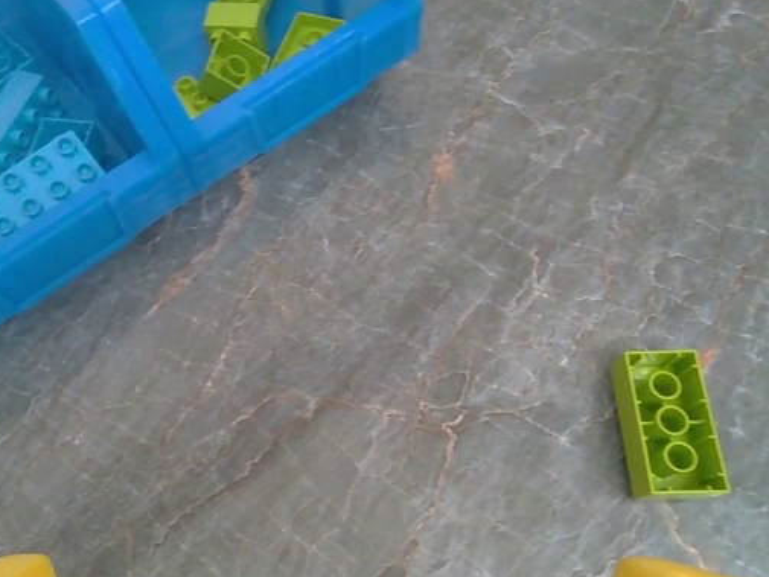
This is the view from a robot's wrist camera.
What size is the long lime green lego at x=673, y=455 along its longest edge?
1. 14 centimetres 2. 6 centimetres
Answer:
2. 6 centimetres
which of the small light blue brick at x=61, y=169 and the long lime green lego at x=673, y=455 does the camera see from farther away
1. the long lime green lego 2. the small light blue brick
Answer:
2. the small light blue brick
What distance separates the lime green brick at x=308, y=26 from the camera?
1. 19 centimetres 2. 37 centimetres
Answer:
2. 37 centimetres
